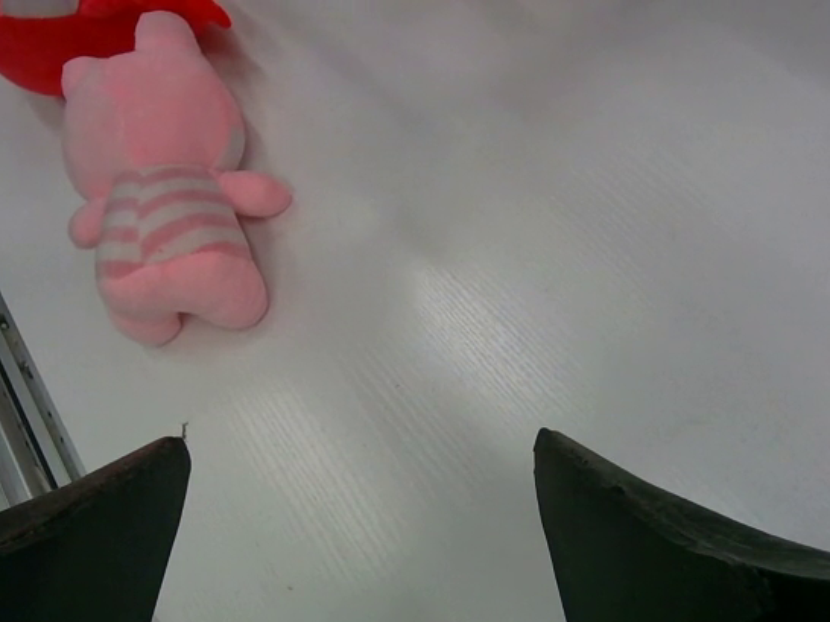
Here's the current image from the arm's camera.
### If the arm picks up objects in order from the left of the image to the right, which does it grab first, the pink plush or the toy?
the toy

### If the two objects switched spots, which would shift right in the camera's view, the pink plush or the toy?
the toy

